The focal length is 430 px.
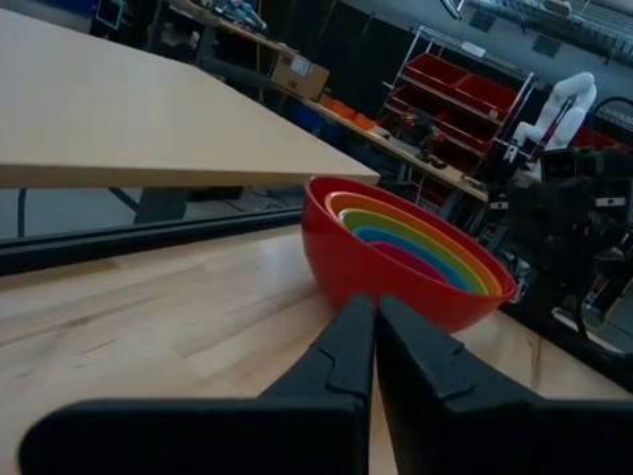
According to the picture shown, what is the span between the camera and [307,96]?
10.048ft

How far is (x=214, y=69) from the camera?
11.464 ft

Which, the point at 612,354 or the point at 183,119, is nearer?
the point at 612,354

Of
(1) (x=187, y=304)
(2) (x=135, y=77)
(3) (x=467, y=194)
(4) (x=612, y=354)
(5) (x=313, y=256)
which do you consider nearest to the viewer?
(1) (x=187, y=304)

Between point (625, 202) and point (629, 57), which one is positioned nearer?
point (625, 202)

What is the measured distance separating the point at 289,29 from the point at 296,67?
175.0cm

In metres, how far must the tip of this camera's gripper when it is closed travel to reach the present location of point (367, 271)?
0.27

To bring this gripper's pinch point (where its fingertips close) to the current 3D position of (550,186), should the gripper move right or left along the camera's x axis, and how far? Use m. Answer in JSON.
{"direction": "right", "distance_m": 0.274}

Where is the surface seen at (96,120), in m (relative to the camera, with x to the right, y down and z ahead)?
(-0.293, -0.156, 0.588)

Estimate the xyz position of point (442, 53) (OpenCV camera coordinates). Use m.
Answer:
(1.240, -1.808, 4.125)

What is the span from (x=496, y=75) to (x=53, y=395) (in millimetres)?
4390

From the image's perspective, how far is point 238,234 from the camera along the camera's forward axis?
21.54 inches

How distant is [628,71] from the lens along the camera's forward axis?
4025 mm

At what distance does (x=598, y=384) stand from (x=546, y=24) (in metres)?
4.73

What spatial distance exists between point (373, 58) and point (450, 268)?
410.9cm

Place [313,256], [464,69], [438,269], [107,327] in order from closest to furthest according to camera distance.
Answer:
1. [107,327]
2. [313,256]
3. [438,269]
4. [464,69]

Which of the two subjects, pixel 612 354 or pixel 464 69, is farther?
pixel 464 69

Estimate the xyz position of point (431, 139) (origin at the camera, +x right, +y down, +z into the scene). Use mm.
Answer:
(794, -674, 2890)

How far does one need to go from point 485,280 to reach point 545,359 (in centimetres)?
20.0

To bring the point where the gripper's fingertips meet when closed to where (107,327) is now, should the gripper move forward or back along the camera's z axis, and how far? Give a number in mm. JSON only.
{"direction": "forward", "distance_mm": 215}

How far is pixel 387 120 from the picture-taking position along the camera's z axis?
331.9cm

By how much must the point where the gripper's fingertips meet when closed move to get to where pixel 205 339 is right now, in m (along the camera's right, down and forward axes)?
(-0.107, 0.063, 0.244)

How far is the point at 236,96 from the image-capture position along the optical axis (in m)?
1.20

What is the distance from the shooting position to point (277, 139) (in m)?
0.94

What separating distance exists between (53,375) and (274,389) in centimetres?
26.9

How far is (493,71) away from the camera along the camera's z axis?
12.845 ft

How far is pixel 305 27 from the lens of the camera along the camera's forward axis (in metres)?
4.42
